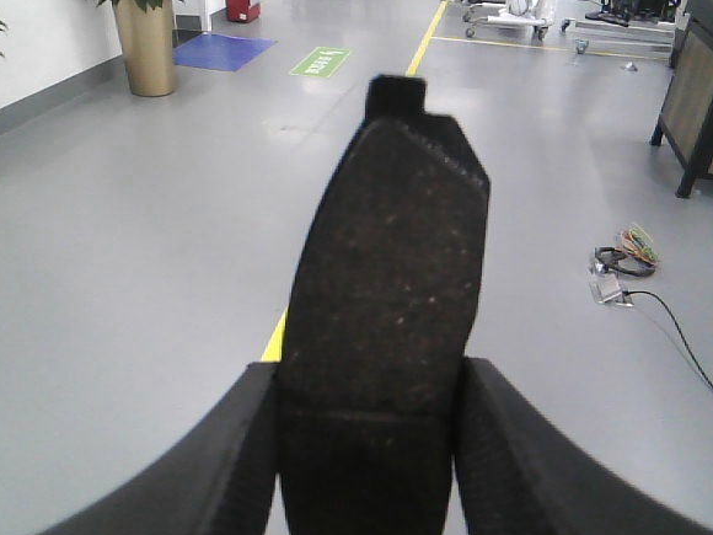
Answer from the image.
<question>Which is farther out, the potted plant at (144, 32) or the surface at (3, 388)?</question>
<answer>The potted plant at (144, 32) is further.</answer>
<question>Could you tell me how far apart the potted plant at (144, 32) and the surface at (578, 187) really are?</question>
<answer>2.36 metres</answer>
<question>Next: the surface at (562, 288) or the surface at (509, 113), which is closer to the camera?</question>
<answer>The surface at (562, 288) is closer to the camera.</answer>
